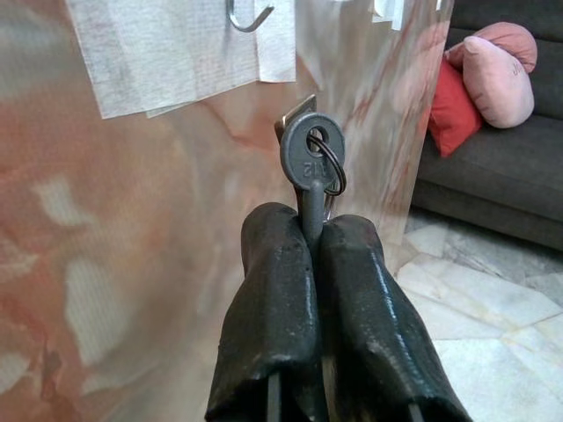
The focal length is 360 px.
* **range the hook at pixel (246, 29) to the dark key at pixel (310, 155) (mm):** 68
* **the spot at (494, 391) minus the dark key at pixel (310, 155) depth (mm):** 859
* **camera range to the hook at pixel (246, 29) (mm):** 126
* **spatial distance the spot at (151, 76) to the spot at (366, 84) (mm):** 209
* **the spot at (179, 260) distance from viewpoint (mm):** 129
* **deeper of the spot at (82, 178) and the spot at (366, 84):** spot at (366, 84)
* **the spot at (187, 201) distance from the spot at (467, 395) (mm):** 1083
